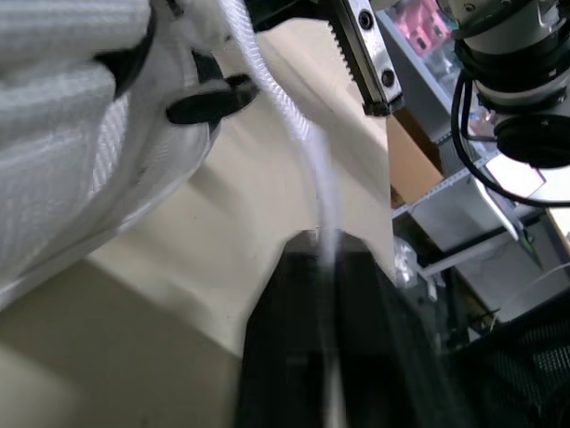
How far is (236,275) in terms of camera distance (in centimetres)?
12.5

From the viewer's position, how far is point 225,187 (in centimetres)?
14.4

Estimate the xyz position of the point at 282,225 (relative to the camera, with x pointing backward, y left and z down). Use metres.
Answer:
(-0.159, 0.001, 0.005)

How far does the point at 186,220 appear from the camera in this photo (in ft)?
0.40

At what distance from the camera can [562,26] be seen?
0.657 ft

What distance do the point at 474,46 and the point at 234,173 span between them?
16.8 cm

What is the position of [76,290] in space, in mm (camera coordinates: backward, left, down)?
(-85, 49, 18)

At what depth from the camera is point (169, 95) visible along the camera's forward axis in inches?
2.94

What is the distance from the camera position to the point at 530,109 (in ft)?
0.80

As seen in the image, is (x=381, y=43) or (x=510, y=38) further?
(x=510, y=38)

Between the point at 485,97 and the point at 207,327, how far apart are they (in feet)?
0.79

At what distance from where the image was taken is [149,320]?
0.10 meters

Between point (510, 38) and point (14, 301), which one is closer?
point (14, 301)

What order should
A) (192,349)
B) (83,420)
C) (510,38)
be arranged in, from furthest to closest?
(510,38), (192,349), (83,420)

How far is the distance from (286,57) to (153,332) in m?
0.22

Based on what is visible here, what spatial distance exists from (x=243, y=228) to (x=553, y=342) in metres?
0.51

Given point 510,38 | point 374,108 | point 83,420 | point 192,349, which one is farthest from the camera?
point 510,38

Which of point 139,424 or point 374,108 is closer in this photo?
point 139,424

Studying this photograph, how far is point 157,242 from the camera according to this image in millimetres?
108

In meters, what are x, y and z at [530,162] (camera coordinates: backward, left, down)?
(-0.273, -0.186, -0.039)

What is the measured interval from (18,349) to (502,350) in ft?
1.89

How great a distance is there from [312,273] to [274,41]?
0.757 feet

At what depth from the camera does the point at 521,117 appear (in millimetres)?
251
